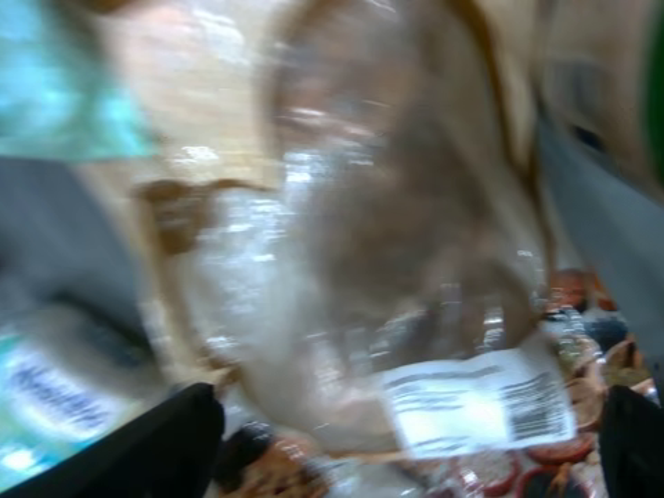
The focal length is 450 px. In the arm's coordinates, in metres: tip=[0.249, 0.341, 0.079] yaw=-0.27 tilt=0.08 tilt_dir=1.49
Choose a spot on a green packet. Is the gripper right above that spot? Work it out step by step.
Green packet: pixel (65, 382)
Spot straight below the gripper: (395, 327)
Gap right in the picture ≈ -0.105 m
Gap up in the picture ≈ -0.026 m
Picture right, in the arm's axes = (cos(yaw), sin(yaw)) = (cos(-0.27), sin(-0.27)) = (0.964, -0.267)
Picture up, in the arm's axes = (-sin(yaw), cos(yaw)) = (0.267, 0.964)
Move = gap right × picture right + gap up × picture up = -0.105 × (0.964, -0.267) + (-0.026) × (0.267, 0.964) = (-0.108, 0.003) m
Target = tip + move = (0.249, 0.341) + (-0.108, 0.003) = (0.141, 0.344) m
Length of the move = √((-0.108)² + 0.003²) = 0.108 m
Lined up (within 0.02 m)? 0.108 ≥ 0.02, so no
